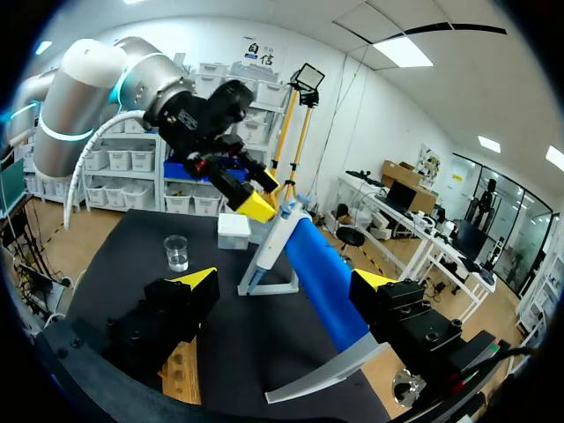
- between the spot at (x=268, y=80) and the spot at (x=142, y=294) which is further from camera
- the spot at (x=268, y=80)
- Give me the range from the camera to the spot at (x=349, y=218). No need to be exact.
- ~8 feet
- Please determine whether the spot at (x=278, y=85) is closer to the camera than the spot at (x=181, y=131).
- nope
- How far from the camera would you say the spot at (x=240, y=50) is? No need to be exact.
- ~5 feet
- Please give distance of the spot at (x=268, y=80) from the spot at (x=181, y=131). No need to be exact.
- ~7 feet
